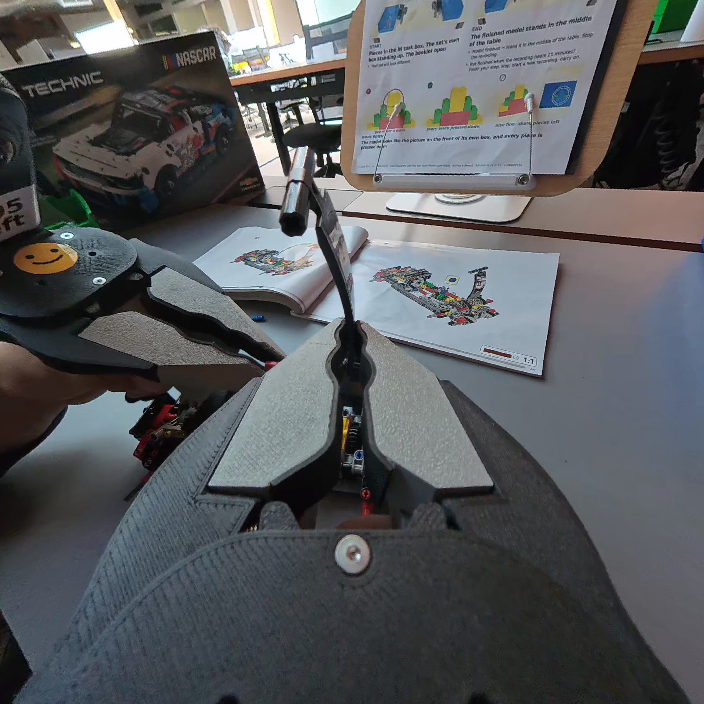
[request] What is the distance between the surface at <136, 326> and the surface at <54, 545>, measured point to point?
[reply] ~198 mm
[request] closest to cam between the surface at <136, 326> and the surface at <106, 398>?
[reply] The surface at <136, 326>
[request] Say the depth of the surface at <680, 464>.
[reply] ~192 mm
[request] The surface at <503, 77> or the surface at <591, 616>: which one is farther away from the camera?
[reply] The surface at <503, 77>
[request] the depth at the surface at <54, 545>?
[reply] ~216 mm
